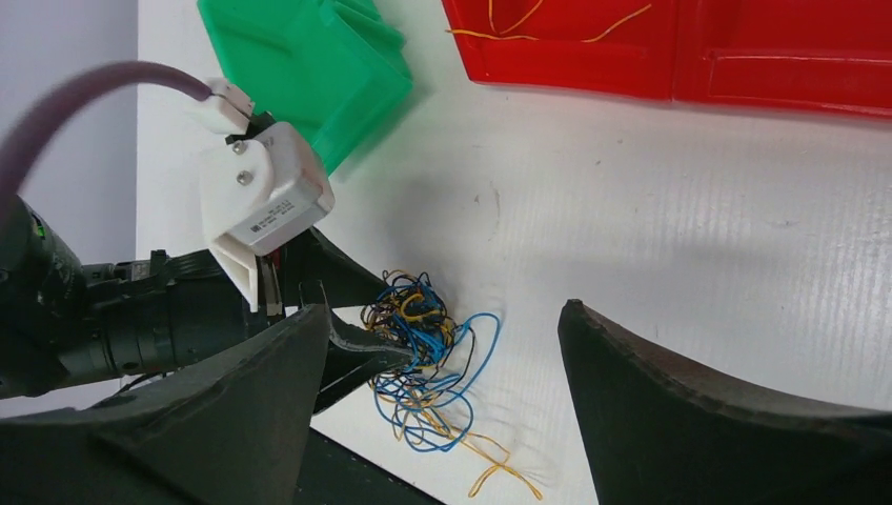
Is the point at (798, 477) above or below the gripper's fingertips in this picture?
below

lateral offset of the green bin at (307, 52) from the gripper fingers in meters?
left: 0.127

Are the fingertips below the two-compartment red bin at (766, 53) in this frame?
yes

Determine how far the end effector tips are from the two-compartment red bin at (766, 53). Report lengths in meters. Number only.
0.167

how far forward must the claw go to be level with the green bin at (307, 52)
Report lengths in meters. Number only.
0.327

